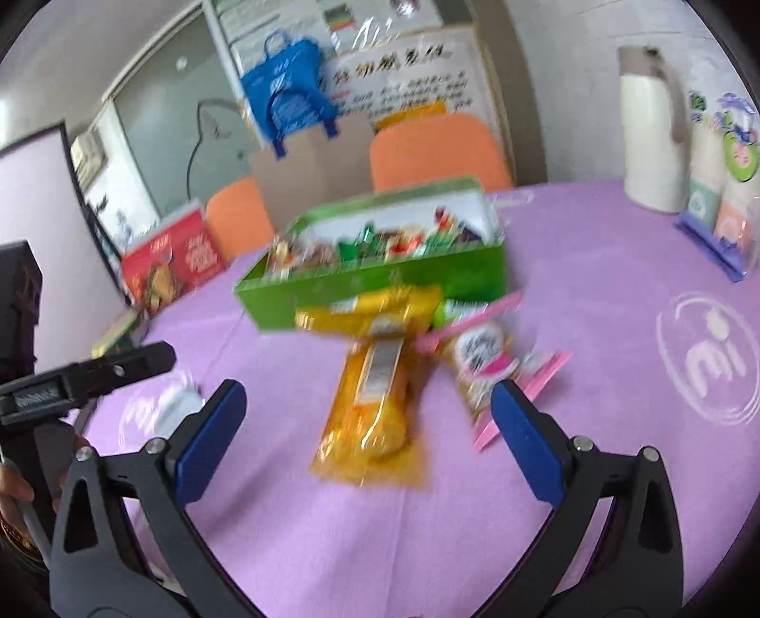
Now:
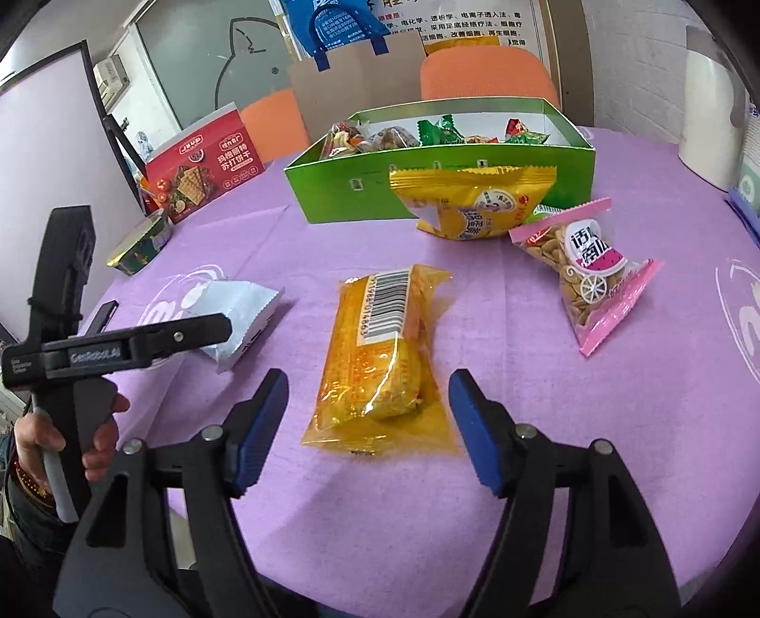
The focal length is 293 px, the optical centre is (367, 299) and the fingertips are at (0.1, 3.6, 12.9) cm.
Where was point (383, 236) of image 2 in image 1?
[320, 348]
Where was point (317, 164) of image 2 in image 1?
[257, 285]
